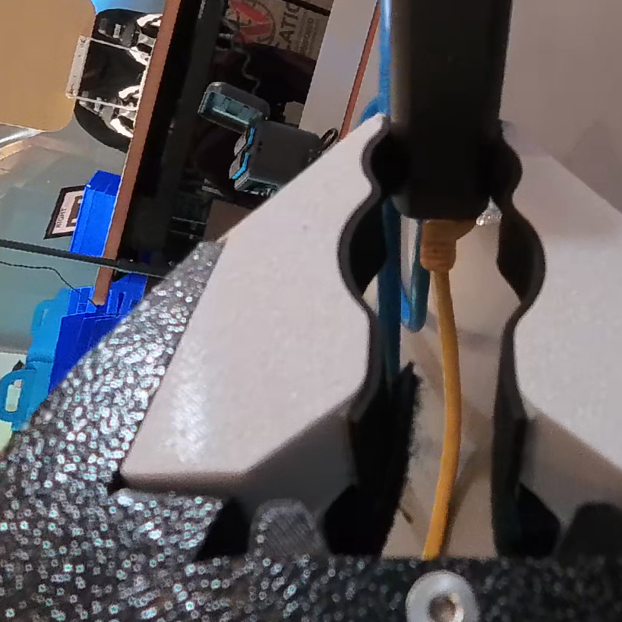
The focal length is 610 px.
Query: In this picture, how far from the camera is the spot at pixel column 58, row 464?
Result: 0.075 m.
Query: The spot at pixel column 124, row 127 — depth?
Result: Maybe 1.873 m.
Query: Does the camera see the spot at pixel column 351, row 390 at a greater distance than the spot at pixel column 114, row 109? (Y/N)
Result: N
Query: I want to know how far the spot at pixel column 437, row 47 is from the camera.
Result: The depth is 0.094 m.
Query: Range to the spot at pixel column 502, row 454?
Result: The camera is 0.079 m from the spot at pixel column 502, row 454.
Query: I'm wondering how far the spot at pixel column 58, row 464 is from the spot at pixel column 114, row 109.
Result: Approximately 1.958 m.
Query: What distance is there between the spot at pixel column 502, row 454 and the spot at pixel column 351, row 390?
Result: About 0.022 m.
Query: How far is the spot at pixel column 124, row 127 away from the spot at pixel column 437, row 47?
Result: My estimate is 1.929 m.
